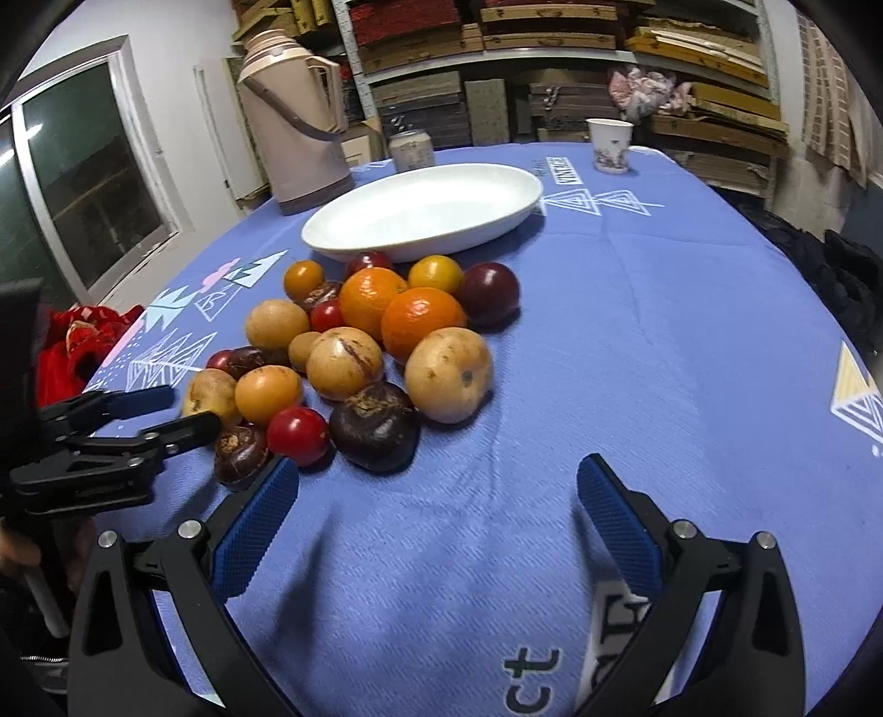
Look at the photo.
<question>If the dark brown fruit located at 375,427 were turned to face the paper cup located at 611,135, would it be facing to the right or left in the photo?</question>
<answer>right</answer>
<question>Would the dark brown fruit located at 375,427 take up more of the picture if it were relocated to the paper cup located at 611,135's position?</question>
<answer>no</answer>
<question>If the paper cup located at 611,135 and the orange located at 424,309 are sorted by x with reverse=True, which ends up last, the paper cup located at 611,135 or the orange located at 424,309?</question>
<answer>the orange</answer>
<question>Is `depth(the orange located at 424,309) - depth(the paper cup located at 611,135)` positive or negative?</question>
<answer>negative</answer>
